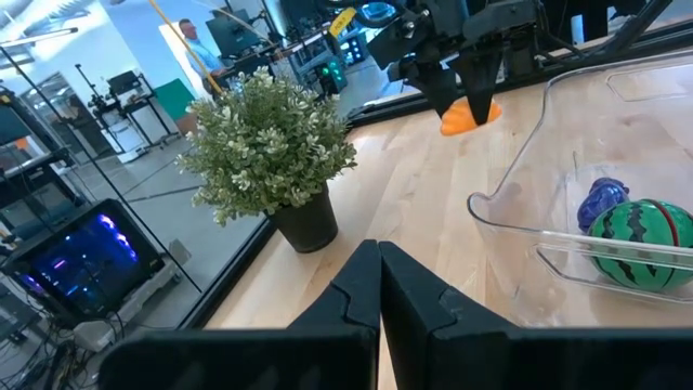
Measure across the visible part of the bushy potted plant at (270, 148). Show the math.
Actual size ≈ 14.2 cm
Opposite edges: (248, 215), (292, 83)
Apparent size = √((292 - 248)² + (215 - 83)²) = 139 px
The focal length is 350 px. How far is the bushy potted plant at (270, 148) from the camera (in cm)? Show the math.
Depth = focal length · actual size / apparent size = 350 · 14.2 / 139 = 35.8 cm
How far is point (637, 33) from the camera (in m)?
0.554
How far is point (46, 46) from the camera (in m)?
4.476
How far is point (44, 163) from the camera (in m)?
2.397
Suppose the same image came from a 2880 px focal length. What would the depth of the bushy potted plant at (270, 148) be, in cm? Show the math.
Depth = focal length · actual size / apparent size = 2880 · 14.2 / 139 = 294.2 cm
